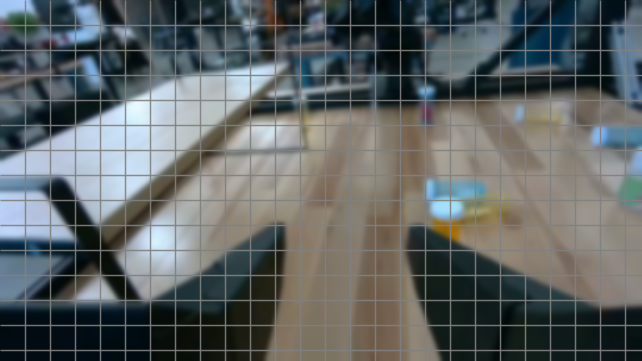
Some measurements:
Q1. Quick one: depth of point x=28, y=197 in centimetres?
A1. About 21.3 centimeters.

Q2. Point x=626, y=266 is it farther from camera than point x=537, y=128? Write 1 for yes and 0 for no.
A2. 0

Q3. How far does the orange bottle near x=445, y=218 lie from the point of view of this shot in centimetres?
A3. About 26.6 centimeters.

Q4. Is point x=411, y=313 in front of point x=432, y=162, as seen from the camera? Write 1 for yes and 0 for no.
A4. 1

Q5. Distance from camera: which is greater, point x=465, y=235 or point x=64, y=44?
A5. Point x=64, y=44.

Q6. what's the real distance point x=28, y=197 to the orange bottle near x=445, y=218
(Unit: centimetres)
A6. About 30.1 centimeters.

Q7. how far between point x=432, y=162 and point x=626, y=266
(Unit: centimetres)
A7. About 23.5 centimeters.

